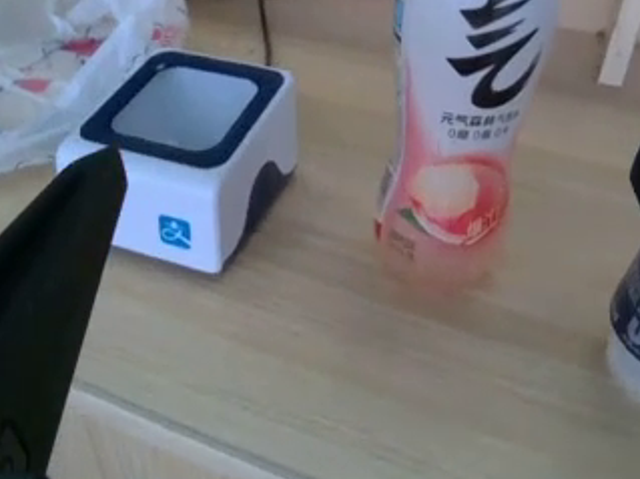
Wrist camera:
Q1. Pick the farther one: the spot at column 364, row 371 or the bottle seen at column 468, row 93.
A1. spot at column 364, row 371

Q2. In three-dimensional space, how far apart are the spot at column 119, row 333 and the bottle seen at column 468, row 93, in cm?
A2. 19.5

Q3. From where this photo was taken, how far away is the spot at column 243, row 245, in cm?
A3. 36.0

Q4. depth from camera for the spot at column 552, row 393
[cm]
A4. 29.2

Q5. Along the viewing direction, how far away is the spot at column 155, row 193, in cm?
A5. 31.9

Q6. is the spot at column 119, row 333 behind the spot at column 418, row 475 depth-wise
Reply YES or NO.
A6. YES

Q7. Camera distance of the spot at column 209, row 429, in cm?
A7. 28.2

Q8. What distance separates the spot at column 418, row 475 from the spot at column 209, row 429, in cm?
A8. 8.8

